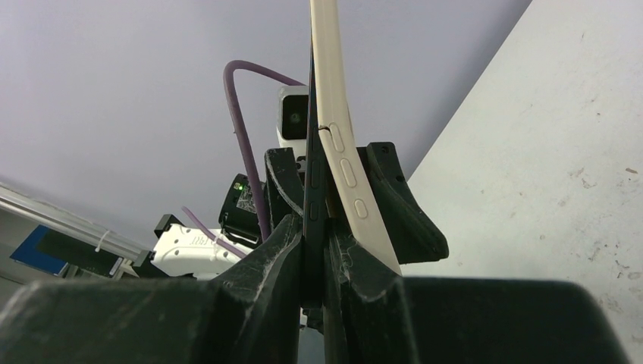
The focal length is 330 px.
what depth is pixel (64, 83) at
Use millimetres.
643mm.

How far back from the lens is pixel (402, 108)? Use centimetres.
74.0cm.

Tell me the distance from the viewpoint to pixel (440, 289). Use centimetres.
3.3cm.

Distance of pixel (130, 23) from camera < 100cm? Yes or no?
Yes.

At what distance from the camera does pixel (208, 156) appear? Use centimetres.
72.6cm.

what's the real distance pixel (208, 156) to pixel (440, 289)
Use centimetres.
74.2cm.

